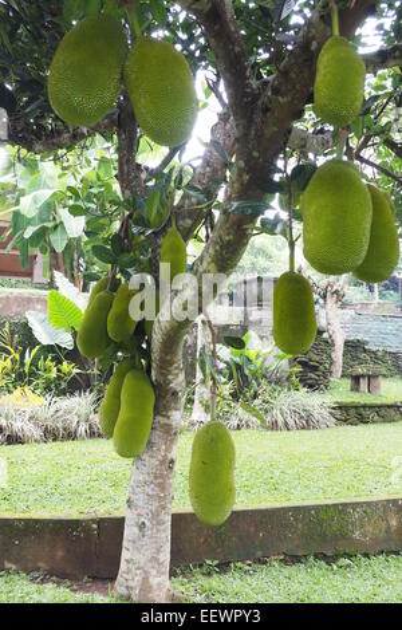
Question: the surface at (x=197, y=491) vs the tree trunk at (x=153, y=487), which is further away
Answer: The tree trunk at (x=153, y=487)

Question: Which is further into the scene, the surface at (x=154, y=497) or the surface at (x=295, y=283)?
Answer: The surface at (x=154, y=497)

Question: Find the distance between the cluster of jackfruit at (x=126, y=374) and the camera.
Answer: 3.87 metres

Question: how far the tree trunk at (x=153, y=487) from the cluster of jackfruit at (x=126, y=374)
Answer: 0.69 metres

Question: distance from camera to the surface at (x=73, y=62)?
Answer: 2.56 metres

